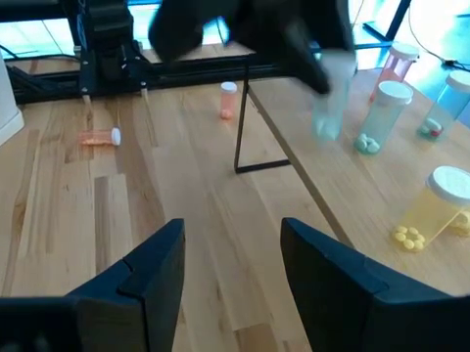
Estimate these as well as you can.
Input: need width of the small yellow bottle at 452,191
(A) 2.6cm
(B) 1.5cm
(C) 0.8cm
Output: (A)
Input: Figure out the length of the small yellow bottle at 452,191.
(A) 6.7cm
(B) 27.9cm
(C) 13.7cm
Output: (A)
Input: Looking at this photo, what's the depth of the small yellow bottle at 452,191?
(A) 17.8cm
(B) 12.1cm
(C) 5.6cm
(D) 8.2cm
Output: (A)
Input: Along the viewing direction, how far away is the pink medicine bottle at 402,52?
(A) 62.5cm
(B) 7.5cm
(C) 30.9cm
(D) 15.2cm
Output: (C)
